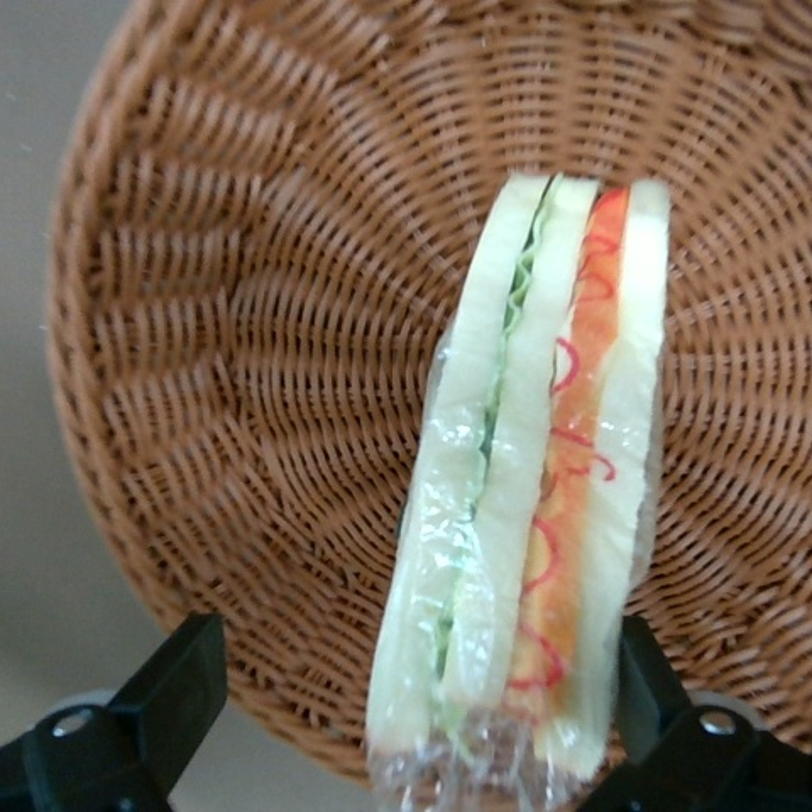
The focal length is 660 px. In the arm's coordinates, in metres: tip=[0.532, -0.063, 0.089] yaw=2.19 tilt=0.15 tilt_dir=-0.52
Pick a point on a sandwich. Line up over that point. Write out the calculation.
Sandwich: at (545, 508)
Where the gripper would land: (422, 624)
Gap right in the image ≈ 0.030 m
Gap up in the image ≈ 0.035 m
Image right, in the arm's axes = (cos(yaw), sin(yaw)) = (cos(2.19), sin(2.19)) = (-0.580, 0.814)
Image up, in the arm's axes = (-sin(yaw), cos(yaw)) = (-0.814, -0.580)
Move = gap right × image right + gap up × image up = 0.030 × (-0.580, 0.814) + 0.035 × (-0.814, -0.580) = (-0.046, 0.004) m
Goal = tip + move = (0.532, -0.063) + (-0.046, 0.004) = (0.486, -0.059) m
Distance to move = √((-0.046)² + 0.004²) = 0.046 m
Already lined up (within 0.02 m)? 0.046 ≥ 0.02, so no
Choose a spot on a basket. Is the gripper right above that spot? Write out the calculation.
Basket: at (229, 337)
Where the gripper would land: (422, 624)
Gap right in the image ≈ -0.082 m
Gap up in the image ≈ 0.063 m
Image right, in the arm's axes = (cos(yaw), sin(yaw)) = (cos(2.19), sin(2.19)) = (-0.580, 0.814)
Image up, in the arm's axes = (-sin(yaw), cos(yaw)) = (-0.814, -0.580)
Move = gap right × image right + gap up × image up = -0.082 × (-0.580, 0.814) + 0.063 × (-0.814, -0.580) = (-0.004, -0.103) m
Goal = tip + move = (0.532, -0.063) + (-0.004, -0.103) = (0.528, -0.166) m
Distance to move = √((-0.004)² + (-0.103)²) = 0.103 m
Lined up (within 0.02 m)? 0.103 ≥ 0.02, so no
